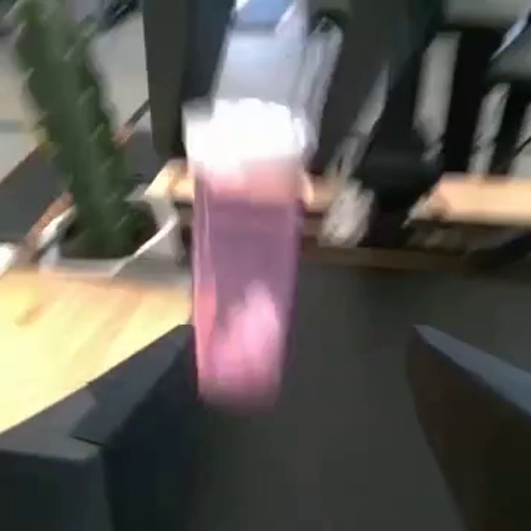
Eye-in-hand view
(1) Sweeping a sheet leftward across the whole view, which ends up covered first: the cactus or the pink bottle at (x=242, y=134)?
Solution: The pink bottle.
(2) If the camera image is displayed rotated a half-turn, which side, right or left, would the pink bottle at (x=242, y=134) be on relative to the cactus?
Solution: Left.
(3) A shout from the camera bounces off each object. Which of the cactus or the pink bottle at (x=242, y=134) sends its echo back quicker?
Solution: The pink bottle.
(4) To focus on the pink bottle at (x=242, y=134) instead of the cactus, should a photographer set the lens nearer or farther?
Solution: Nearer.
